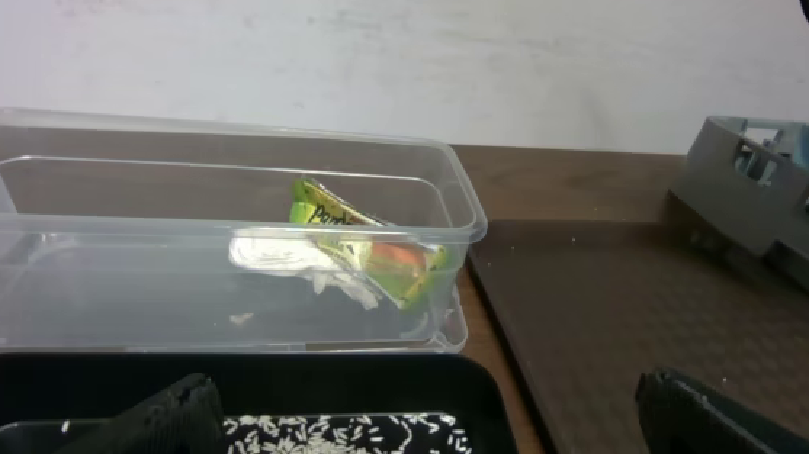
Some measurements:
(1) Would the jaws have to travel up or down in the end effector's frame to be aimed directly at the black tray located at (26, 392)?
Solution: down
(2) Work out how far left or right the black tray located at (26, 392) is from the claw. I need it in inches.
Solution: 7.8 left
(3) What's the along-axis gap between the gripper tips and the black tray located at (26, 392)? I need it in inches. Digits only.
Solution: 4.0
